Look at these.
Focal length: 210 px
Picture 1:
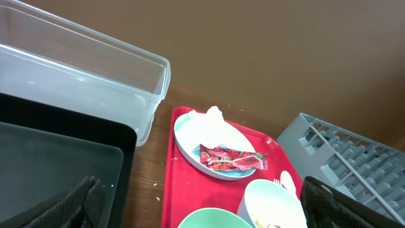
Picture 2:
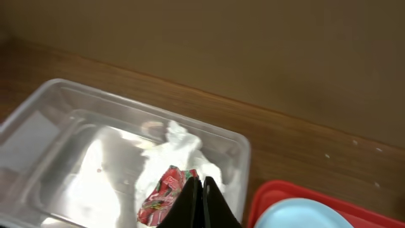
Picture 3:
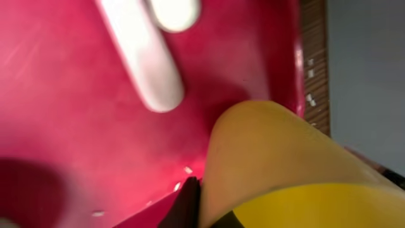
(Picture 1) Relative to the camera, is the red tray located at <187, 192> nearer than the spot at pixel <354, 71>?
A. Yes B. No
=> A
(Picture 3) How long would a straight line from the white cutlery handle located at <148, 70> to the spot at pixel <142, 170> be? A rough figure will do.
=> 3 in
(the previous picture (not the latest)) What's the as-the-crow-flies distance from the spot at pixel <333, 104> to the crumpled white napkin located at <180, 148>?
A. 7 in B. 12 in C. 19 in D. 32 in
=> B
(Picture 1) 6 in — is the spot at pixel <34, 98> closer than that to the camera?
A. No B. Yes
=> A
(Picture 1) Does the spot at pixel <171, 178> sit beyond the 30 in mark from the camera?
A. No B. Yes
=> A
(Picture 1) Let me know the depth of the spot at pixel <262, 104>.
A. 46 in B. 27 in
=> B
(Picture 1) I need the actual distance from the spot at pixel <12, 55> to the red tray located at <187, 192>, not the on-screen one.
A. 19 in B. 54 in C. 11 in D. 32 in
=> C
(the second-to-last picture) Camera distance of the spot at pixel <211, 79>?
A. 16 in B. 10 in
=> A
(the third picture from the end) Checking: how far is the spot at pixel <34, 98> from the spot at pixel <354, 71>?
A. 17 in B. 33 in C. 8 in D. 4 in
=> B
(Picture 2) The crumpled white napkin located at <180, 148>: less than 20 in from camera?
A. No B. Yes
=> B
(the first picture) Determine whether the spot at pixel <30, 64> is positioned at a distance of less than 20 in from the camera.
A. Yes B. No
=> A
